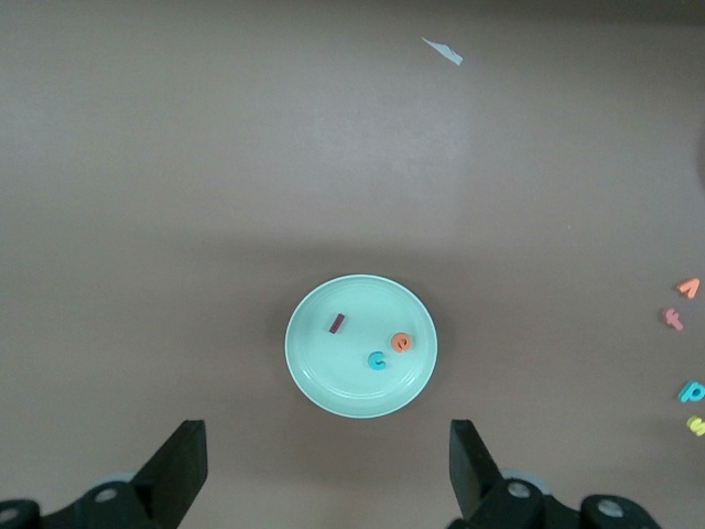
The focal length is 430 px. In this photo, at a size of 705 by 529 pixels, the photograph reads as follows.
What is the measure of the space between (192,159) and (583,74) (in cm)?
49.2

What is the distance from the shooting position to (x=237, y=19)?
1.661ft

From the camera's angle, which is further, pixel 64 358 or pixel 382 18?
pixel 64 358

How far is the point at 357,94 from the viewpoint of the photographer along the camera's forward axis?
0.520 metres

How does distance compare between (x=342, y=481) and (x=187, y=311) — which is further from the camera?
(x=342, y=481)

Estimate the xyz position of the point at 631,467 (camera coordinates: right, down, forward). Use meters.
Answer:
(0.395, 0.284, 0.605)

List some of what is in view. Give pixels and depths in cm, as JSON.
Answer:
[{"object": "green plate", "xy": [320, 376], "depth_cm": 58.3}]

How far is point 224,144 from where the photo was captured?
534 mm

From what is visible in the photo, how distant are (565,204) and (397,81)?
262 mm

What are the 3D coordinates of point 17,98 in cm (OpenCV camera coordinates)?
(-42.2, -21.2, 52.8)

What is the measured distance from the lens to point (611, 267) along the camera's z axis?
553mm

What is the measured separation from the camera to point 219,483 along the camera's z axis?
0.624 m

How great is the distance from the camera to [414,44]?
50.8cm

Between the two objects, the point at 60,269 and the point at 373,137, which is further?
the point at 60,269

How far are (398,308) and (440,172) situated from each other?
182 mm

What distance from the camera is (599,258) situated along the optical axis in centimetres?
55.1

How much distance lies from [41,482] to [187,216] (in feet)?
1.525

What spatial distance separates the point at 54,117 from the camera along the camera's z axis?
0.532 m
